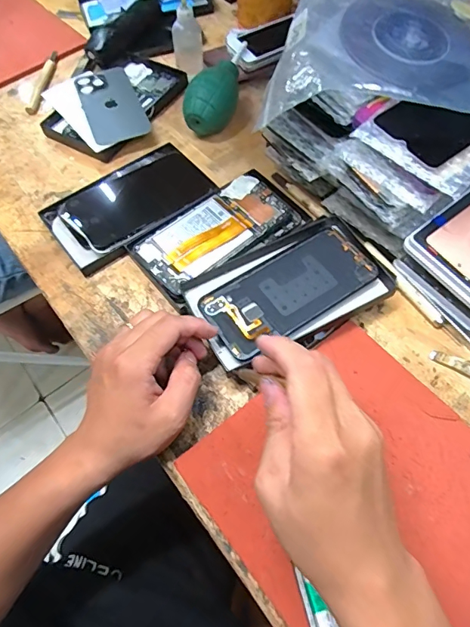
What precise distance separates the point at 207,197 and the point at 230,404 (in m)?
0.221

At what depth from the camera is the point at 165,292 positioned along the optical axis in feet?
1.351

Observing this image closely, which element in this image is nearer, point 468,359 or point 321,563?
point 321,563

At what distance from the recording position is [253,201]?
452mm

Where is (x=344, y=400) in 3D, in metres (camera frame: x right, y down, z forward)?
(0.060, 0.048, 0.236)

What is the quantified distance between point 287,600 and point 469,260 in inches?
11.85

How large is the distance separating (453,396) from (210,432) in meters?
0.209

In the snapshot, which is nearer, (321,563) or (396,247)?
(321,563)

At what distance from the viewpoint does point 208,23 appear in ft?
2.068

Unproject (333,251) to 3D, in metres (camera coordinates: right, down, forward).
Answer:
(0.095, -0.059, 0.411)

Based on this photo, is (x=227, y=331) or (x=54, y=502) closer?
(x=54, y=502)

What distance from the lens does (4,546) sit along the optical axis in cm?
31.4

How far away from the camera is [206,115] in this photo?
1.594 ft

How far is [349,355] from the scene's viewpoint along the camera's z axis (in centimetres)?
37.9

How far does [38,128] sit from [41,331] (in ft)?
2.096

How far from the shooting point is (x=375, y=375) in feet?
1.218

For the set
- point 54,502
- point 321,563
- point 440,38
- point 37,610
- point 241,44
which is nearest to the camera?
point 321,563

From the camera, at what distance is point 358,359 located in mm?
378

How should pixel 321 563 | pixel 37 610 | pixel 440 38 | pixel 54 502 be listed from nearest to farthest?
1. pixel 321 563
2. pixel 54 502
3. pixel 440 38
4. pixel 37 610

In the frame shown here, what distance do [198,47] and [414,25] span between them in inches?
10.94

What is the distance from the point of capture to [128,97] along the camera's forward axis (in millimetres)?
533

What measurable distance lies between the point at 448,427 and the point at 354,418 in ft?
0.536

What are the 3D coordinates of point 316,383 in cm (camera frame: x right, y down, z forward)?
(4.3, 3.7, 22.5)
